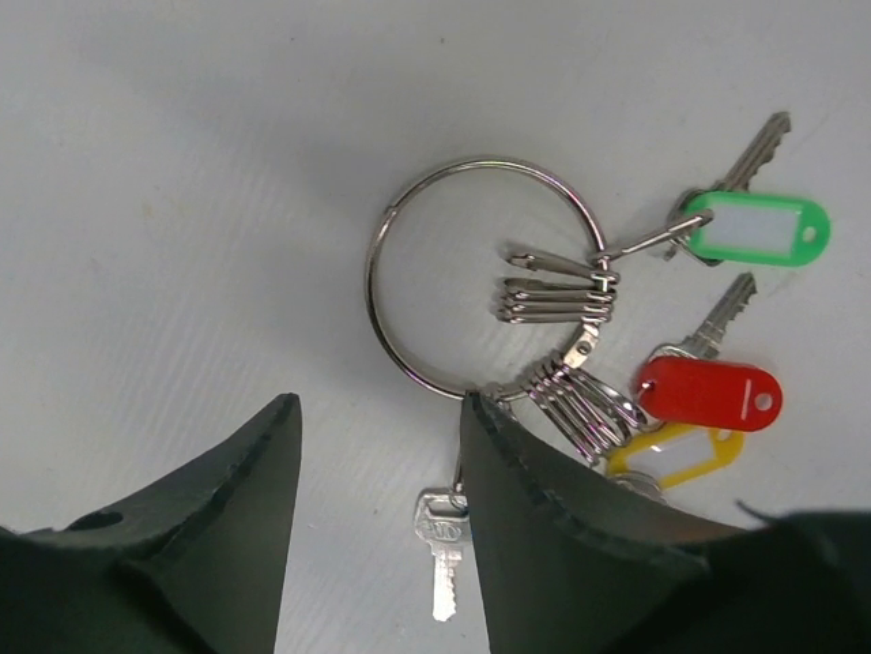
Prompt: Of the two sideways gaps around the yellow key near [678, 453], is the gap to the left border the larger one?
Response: yes

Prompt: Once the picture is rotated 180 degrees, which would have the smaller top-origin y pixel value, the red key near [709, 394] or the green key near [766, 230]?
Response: the red key

